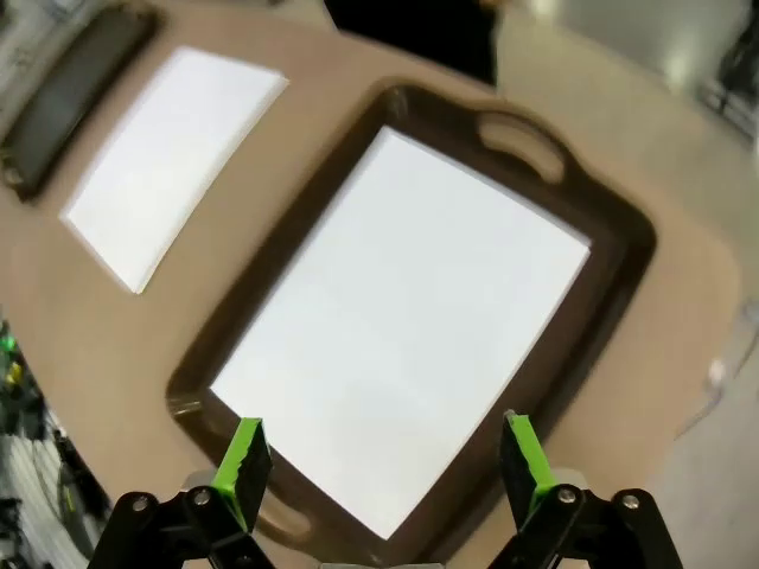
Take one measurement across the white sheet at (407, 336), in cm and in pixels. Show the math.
Actual size ≈ 21.0 cm
Edge pixels: (294, 261), (496, 396)
Size in the image = √((496 - 294)² + (396 - 261)²) = 243 px
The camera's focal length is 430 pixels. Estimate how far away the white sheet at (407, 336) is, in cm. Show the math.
Distance = focal length · actual size / size in the image = 430 · 21.0 / 243 = 37.2 cm
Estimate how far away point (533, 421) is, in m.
0.307
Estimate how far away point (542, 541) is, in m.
0.078
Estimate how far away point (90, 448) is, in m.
0.400
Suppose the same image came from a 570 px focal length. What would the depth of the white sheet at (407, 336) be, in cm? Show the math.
Distance = focal length · actual size / size in the image = 570 · 21.0 / 243 = 49.3 cm
